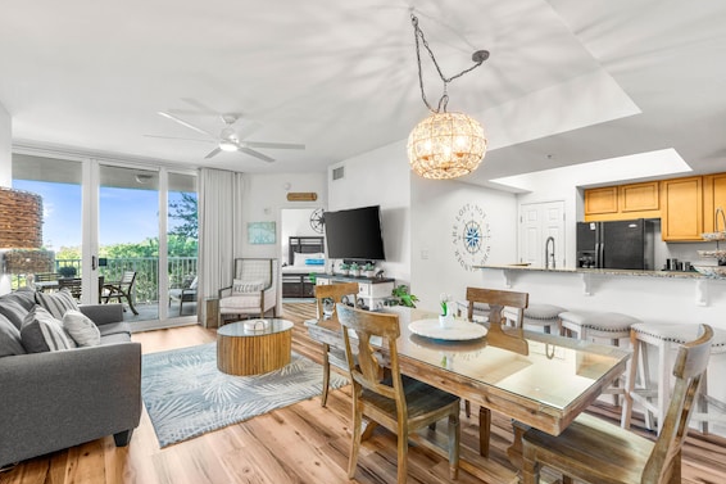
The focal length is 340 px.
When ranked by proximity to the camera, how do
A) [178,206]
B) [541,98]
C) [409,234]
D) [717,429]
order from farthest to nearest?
[178,206]
[409,234]
[541,98]
[717,429]

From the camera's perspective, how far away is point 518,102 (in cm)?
318

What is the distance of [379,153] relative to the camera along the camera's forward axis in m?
4.79

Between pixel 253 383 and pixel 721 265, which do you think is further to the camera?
pixel 253 383

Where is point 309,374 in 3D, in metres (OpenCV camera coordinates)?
(-0.52, 1.31, 3.36)

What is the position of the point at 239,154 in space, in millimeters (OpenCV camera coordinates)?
(-1777, -1251, 4967)

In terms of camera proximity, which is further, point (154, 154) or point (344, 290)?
point (154, 154)

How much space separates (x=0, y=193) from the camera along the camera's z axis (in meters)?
1.52

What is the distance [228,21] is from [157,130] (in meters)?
2.50

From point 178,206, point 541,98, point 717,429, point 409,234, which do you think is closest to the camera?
point 717,429

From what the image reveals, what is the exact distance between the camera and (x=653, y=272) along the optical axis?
8.47 ft

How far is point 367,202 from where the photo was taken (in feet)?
16.3

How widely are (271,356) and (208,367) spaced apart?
774mm

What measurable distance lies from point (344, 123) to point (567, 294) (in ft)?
9.38

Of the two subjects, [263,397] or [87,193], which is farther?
[87,193]

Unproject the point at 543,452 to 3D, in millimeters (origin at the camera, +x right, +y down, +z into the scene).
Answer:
(715, 834, 1330)

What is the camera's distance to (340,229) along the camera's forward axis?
5110mm

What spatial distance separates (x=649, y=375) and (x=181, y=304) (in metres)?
6.10

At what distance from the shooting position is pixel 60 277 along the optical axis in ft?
15.6

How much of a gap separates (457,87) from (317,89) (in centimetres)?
121

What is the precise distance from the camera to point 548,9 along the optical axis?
1.95 meters

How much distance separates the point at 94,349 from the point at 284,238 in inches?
269

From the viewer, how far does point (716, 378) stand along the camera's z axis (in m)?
2.30
